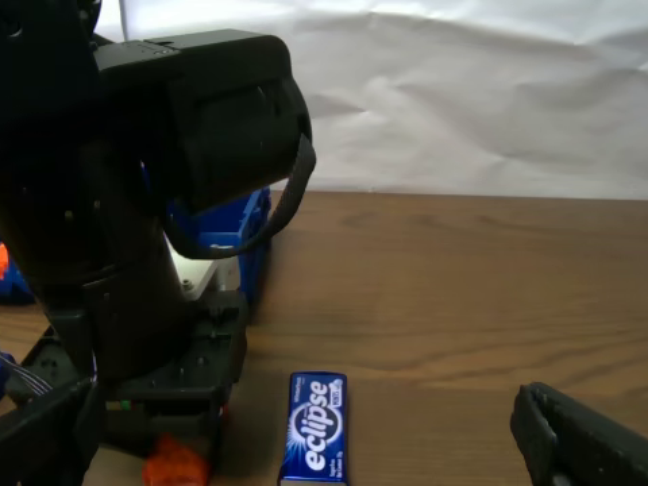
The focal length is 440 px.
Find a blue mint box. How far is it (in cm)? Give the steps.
Pixel: (316, 446)
Endpoints: (288, 428), (346, 428)
Apparent size = 346 - 288 = 58 px
Physical size: about 3.4 cm
Depth = focal length * physical size / apparent size = 440 * 3.4 / 58 = 25.8 cm
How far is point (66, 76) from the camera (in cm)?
13.1
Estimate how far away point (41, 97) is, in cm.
12.8
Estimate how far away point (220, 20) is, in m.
0.521
